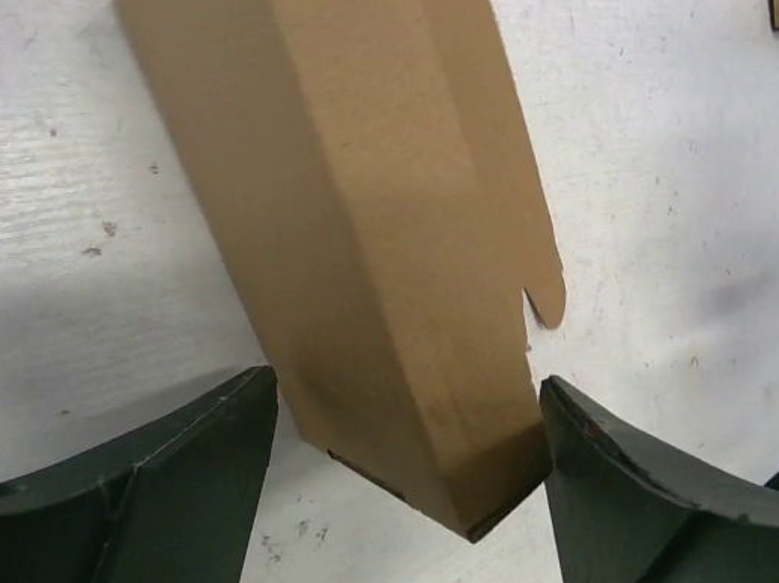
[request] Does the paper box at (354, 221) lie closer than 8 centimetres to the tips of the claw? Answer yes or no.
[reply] Yes
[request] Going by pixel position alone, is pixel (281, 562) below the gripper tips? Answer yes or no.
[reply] Yes
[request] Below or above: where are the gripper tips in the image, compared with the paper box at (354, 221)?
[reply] Below
